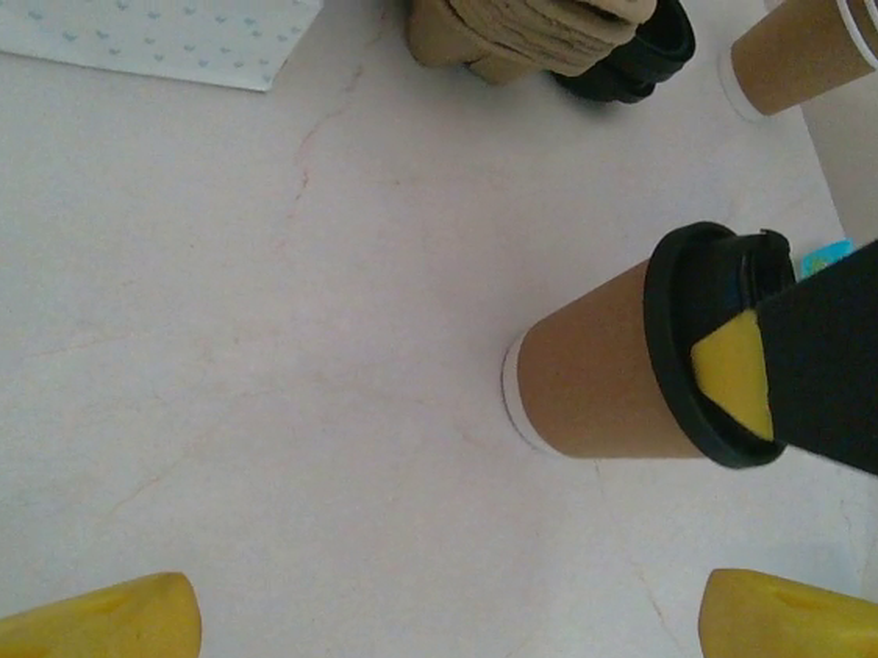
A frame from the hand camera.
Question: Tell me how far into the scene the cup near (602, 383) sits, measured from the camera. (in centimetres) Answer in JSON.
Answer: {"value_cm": 21.8}

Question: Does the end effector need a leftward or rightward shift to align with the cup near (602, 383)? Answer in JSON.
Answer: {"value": "right"}

